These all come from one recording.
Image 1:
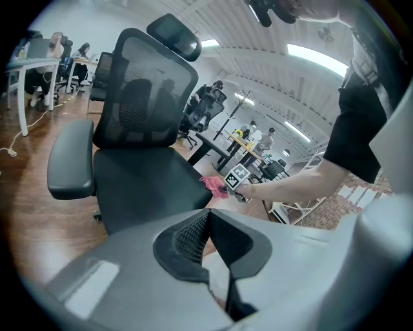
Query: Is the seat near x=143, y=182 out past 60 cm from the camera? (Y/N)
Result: N
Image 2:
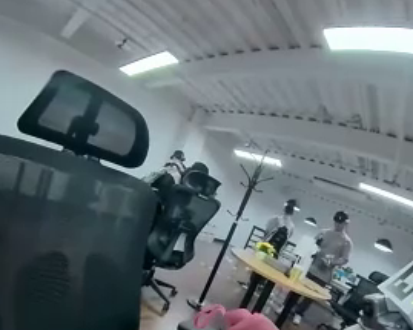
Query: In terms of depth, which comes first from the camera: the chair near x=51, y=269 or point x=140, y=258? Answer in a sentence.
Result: Of point x=140, y=258 and the chair near x=51, y=269, the one nearer the lens is the chair near x=51, y=269.
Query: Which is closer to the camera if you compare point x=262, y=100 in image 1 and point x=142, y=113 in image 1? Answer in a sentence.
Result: Of point x=262, y=100 in image 1 and point x=142, y=113 in image 1, the camera is closer to point x=142, y=113 in image 1.
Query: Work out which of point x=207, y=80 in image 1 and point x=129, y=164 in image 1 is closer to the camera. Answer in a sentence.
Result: Between point x=129, y=164 in image 1 and point x=207, y=80 in image 1, the nearer to the camera turns out to be point x=129, y=164 in image 1.
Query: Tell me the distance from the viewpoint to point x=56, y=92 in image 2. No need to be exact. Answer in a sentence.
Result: The range from the camera to point x=56, y=92 in image 2 is 41 cm.
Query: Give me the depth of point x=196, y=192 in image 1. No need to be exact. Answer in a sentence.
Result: The range from the camera to point x=196, y=192 in image 1 is 44 cm.
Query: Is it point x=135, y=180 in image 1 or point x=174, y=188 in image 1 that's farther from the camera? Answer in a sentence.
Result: Comparing point x=135, y=180 in image 1 with point x=174, y=188 in image 1, the object at greater depth is point x=174, y=188 in image 1.
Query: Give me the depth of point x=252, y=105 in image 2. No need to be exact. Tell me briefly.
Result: The depth of point x=252, y=105 in image 2 is 416 cm.
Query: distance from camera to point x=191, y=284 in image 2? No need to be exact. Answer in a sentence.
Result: Measured from the camera, point x=191, y=284 in image 2 is 236 cm away.
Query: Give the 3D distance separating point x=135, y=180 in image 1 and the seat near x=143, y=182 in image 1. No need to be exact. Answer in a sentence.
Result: In the real scene, point x=135, y=180 in image 1 and the seat near x=143, y=182 in image 1 are separated by 3 cm, point to point.
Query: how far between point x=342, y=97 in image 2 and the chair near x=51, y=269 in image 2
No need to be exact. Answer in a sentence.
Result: The distance separating point x=342, y=97 in image 2 and the chair near x=51, y=269 in image 2 is roughly 335 cm.
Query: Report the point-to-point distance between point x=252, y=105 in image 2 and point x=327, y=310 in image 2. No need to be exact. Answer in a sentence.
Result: Measured point to point, point x=252, y=105 in image 2 and point x=327, y=310 in image 2 are 357 cm apart.
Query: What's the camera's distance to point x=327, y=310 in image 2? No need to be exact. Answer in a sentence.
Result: The camera sees point x=327, y=310 in image 2 at a depth of 279 cm.
